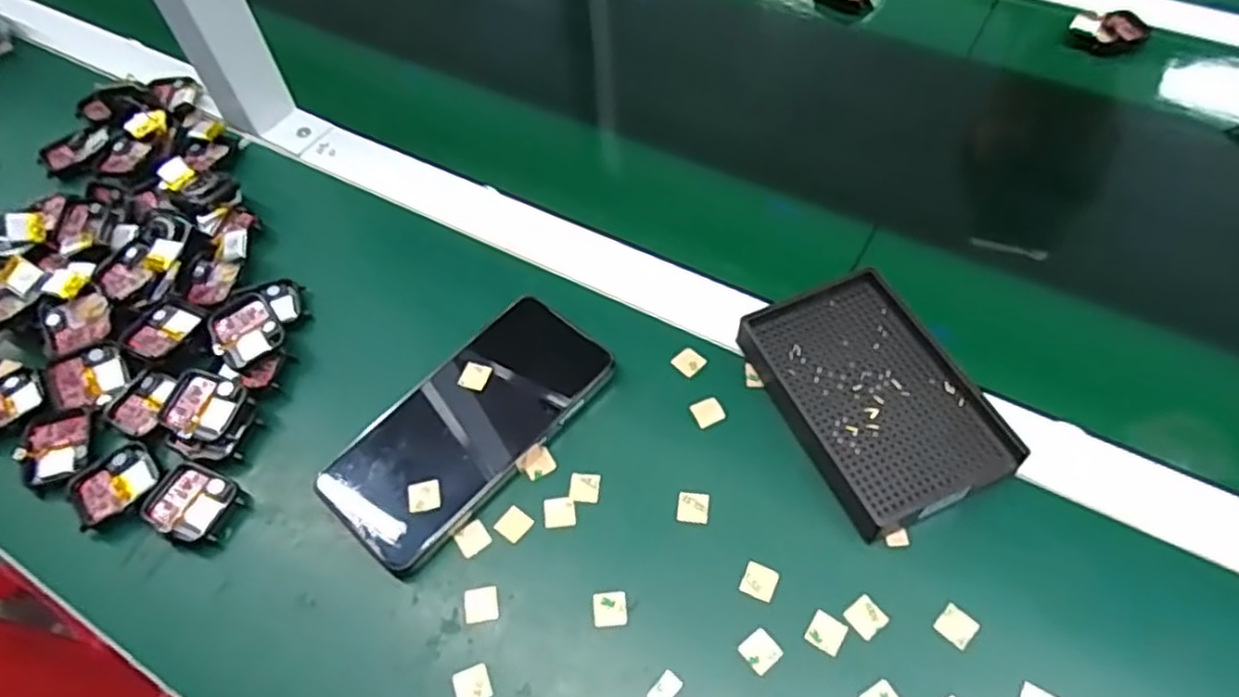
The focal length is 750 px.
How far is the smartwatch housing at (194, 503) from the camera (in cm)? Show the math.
Edges: (218, 473), (167, 539)
Physical size across the line of sight ≈ 4.5 cm
Apparent size = √((218 - 167)² + (539 - 473)²) = 83 px
Distance from the camera = focal length · physical size / apparent size = 750 · 4.5 / 83 = 40.7 cm
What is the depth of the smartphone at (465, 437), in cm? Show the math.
Edges: (353, 535), (573, 325)
Physical size across the line of sight ≈ 16.8 cm
Apparent size = √((573 - 353)² + (535 - 325)²) = 304 px
Distance from the camera = focal length · physical size / apparent size = 750 · 16.8 / 304 = 41.4 cm
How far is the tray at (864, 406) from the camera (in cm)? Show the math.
Edges: (812, 290), (954, 503)
Physical size across the line of sight ≈ 14.0 cm
Apparent size = √((954 - 812)² + (503 - 290)²) = 256 px
Distance from the camera = focal length · physical size / apparent size = 750 · 14.0 / 256 = 41.0 cm
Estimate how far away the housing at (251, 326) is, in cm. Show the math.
Edges: (213, 352), (276, 314)
Physical size across the line of sight ≈ 4.4 cm
Apparent size = √((276 - 213)² + (352 - 314)²) = 74 px
Distance from the camera = focal length · physical size / apparent size = 750 · 4.4 / 74 = 44.6 cm
